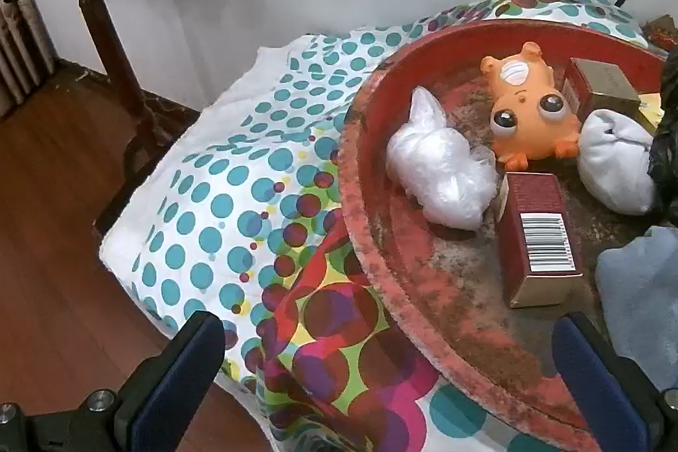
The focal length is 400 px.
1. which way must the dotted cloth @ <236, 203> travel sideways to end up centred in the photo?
right
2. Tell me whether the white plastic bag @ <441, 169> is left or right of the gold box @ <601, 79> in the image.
left
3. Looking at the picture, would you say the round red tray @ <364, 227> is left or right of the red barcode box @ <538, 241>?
left
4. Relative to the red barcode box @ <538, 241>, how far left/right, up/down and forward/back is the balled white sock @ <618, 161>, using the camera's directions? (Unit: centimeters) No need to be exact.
right by 6 centimetres, up by 4 centimetres and forward by 2 centimetres
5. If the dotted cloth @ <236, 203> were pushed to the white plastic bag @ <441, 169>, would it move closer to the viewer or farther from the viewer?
closer
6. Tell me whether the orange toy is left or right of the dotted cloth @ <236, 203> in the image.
right
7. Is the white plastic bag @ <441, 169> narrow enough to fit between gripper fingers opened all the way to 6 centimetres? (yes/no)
yes
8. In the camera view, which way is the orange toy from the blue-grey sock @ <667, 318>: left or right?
left
